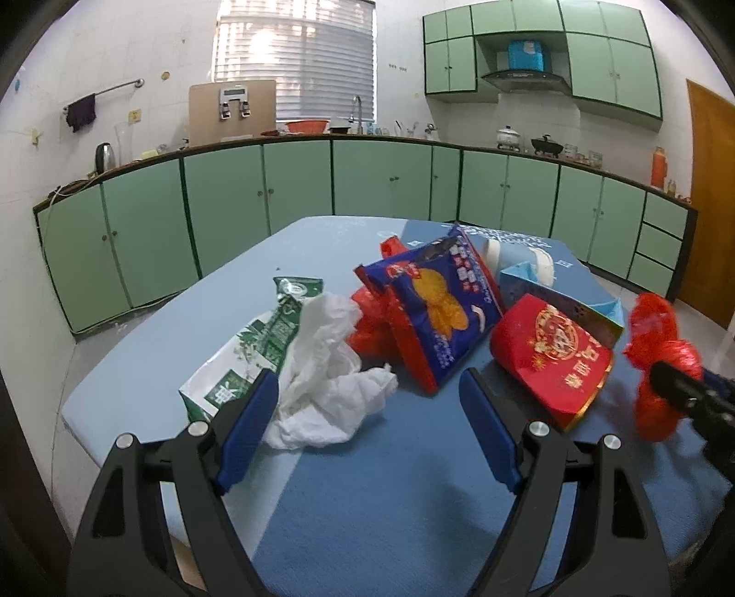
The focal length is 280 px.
which one is more distant the green-and-white carton near (257,345) or the spot at pixel (458,131) The spot at pixel (458,131).
What's the distance to the spot at pixel (406,231) from the camera position? Roughly is fine. About 0.47 meters.
How far are the green-and-white carton near (257,345) and the spot at pixel (191,186) from each other? Roughly is fine. About 1.40 meters.
Length of the straight line joining the spot at pixel (458,131) and the spot at pixel (406,231)? Roughly is fine. About 3.00 meters.
For this image, determine the depth of the spot at pixel (139,192). Roughly is fine. About 0.94 meters.
